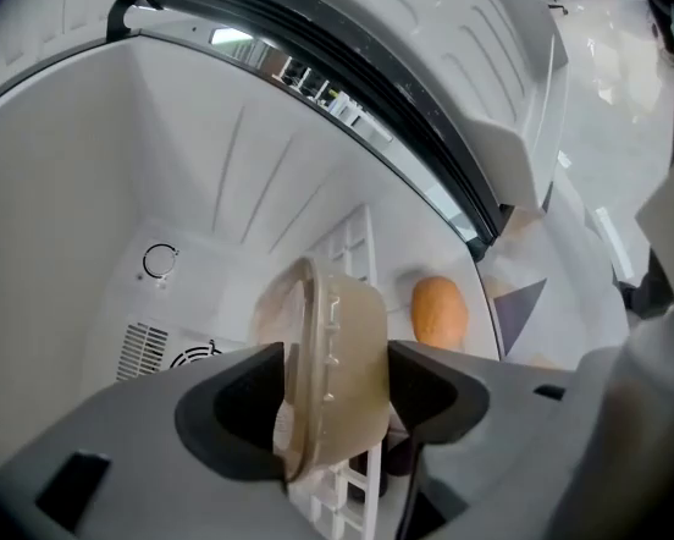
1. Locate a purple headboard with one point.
I don't see the purple headboard anywhere in the frame.
2. Is the translucent beige lidded container nearer to the camera than the surface at <352, 248>, or the other way round?
the translucent beige lidded container
3. how far away is the surface at <294, 237> from the camera in this shot
I'd say 21.3 cm.
4. Find the distance between the surface at <227, 329> and the camera.
Maybe 19.8 cm.
